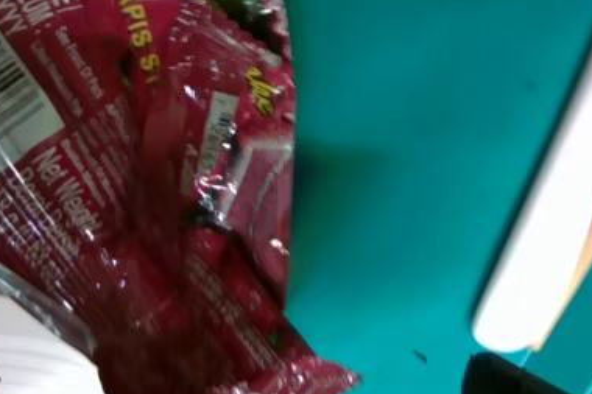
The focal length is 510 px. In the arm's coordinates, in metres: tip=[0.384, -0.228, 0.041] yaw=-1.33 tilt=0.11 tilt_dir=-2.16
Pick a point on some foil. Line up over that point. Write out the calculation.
Foil: at (150, 207)
Spot straight below the gripper: (222, 355)
Gap right in the image ≈ -0.013 m
Gap up in the image ≈ 0.027 m
Image right, in the arm's axes = (cos(yaw), sin(yaw)) = (cos(-1.33), sin(-1.33)) = (0.238, -0.971)
Image up, in the arm's axes = (-sin(yaw), cos(yaw)) = (0.971, 0.238)
Move = gap right × image right + gap up × image up = -0.013 × (0.238, -0.971) + 0.027 × (0.971, 0.238) = (0.023, 0.019) m
New position = tip + move = (0.384, -0.228) + (0.023, 0.019) = (0.407, -0.209) m
Distance to move = √(0.023² + 0.019²) = 0.030 m
Lined up to begin with (within 0.02 m)? 0.030 ≥ 0.02, so no
